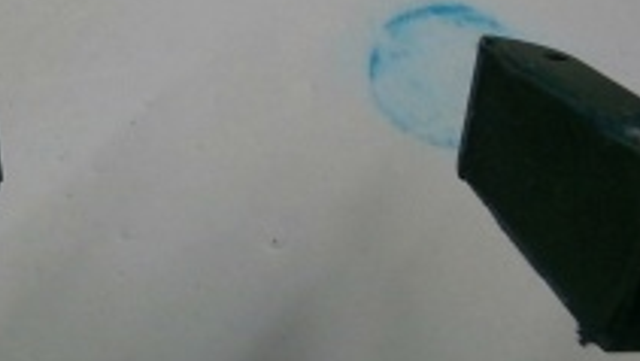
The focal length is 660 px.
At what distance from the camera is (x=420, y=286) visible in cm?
15.3

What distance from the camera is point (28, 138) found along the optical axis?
17.0cm

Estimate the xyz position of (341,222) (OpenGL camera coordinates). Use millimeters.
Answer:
(4, -10, -160)

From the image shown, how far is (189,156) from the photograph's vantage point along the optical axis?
168 millimetres

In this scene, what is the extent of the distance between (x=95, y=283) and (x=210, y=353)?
32mm

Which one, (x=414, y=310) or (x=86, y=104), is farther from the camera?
(x=86, y=104)

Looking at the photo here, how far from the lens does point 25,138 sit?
0.170 metres

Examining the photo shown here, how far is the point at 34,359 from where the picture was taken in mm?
140

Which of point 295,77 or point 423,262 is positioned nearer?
point 423,262

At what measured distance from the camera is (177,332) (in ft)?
0.476

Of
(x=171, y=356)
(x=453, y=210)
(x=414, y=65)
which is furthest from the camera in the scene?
(x=414, y=65)

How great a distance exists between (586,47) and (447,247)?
7.3cm

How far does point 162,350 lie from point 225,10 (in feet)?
0.338

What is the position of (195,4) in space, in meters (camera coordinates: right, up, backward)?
(-0.038, 0.054, -0.196)

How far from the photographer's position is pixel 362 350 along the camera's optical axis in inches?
5.72

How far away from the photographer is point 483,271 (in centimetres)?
15.5

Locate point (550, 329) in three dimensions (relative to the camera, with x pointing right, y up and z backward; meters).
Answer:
(0.046, -0.030, -0.149)

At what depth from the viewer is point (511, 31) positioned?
0.191 metres

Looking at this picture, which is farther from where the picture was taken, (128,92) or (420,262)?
(128,92)

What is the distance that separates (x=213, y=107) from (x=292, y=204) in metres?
0.036

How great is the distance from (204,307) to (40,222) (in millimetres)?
48

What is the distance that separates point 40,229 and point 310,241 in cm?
6.6

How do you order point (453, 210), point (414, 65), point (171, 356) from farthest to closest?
point (414, 65), point (453, 210), point (171, 356)
